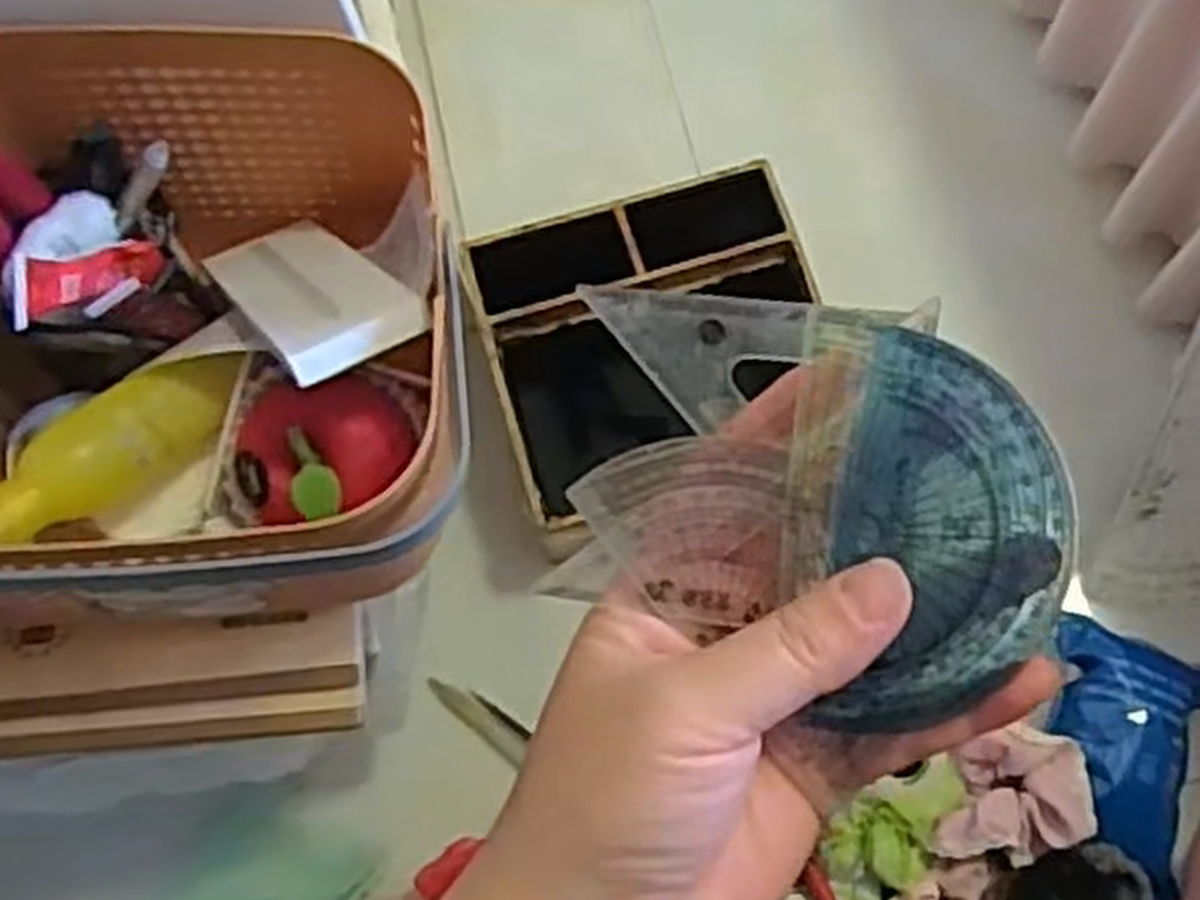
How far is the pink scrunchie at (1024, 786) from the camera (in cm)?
70.0
